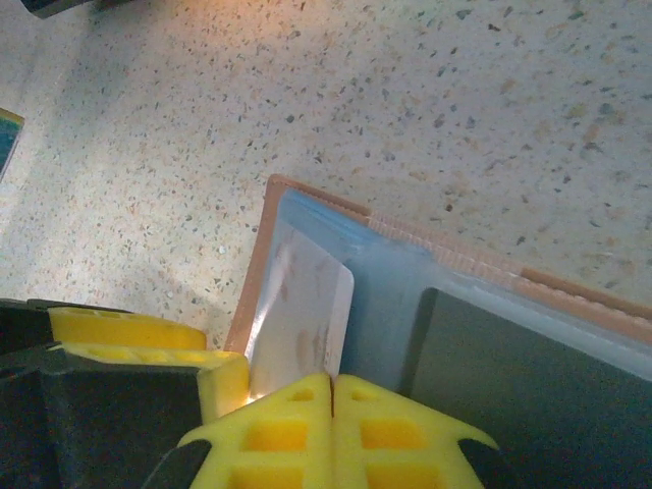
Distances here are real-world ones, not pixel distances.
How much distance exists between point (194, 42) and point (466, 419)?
0.212 metres

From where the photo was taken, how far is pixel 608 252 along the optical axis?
94mm

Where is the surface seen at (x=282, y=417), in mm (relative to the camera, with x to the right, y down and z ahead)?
(-8, 30, 71)

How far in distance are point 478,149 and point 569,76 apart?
28 millimetres

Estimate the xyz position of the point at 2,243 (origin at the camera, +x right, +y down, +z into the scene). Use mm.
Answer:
(-282, -4, 342)

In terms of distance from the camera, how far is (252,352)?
14.8 centimetres

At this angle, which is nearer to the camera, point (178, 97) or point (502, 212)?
point (502, 212)

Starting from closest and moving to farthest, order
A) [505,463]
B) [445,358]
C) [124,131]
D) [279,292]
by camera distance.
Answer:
[505,463]
[445,358]
[279,292]
[124,131]

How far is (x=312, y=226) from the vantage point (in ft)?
0.431

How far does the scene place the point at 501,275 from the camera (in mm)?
100

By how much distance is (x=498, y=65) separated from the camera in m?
0.114

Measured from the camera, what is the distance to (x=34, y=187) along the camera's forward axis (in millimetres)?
314

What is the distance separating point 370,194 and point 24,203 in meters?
0.323

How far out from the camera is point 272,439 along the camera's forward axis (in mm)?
72

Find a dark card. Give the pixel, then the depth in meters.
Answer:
(509, 387), 0.088 meters

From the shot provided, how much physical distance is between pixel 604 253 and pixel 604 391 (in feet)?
0.113

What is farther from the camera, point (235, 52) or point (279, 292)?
point (235, 52)

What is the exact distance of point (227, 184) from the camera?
177 millimetres
